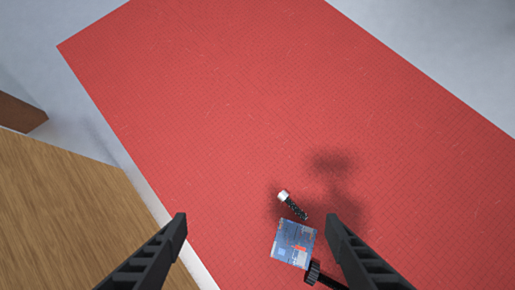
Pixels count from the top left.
> How far must I push the gripper forward so the fingertips line up with the bolt located at x=291, y=204?
26.3 cm
> How far must I push the gripper forward so the fingertips line up with the box located at x=293, y=243?
20.8 cm
> How far should the hand move laterally to line up with the box located at x=293, y=243?
6.5 cm to the right
> Sideways, where's the bolt located at x=291, y=204 compared to the fingertips?
6.8 cm to the right
